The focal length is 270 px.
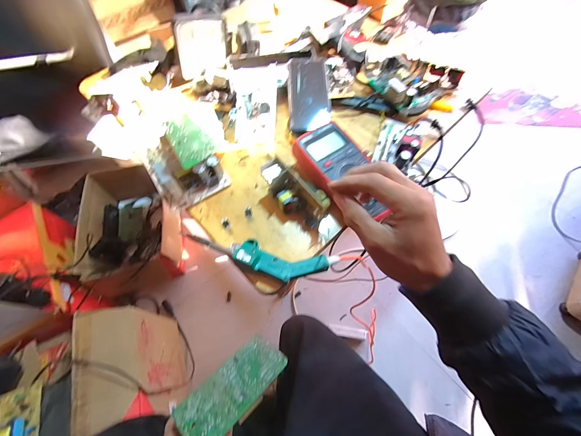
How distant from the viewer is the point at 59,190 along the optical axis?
109.8 cm

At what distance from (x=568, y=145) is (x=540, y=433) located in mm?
1454

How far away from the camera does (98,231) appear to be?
2.885 ft

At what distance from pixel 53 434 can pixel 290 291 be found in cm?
61.7

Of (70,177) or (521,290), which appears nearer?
(521,290)

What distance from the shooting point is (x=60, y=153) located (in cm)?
108.1

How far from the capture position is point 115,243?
914mm

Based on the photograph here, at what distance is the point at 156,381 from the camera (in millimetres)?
613

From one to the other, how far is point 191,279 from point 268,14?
0.839 m

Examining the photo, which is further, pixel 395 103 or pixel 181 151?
pixel 395 103

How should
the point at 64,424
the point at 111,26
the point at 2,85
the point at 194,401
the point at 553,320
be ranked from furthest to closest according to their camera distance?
the point at 111,26 > the point at 553,320 > the point at 2,85 > the point at 64,424 > the point at 194,401

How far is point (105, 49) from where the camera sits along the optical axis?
27.56 inches

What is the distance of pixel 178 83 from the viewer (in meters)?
0.568

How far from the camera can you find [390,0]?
49.66 inches

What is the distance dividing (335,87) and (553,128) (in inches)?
51.22

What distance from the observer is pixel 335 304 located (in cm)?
86.5

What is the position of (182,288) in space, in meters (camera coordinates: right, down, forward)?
(-0.378, 0.245, 0.929)

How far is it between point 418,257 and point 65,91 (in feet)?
3.852

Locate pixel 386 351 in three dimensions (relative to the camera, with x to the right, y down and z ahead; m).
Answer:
(0.293, 0.407, 0.811)

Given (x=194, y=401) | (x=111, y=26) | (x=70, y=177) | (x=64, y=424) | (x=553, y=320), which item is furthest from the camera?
(x=70, y=177)

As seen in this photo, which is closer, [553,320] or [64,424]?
[64,424]

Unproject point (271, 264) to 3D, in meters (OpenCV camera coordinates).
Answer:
(-0.026, 0.065, 0.371)

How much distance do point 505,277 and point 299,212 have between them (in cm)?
82.0
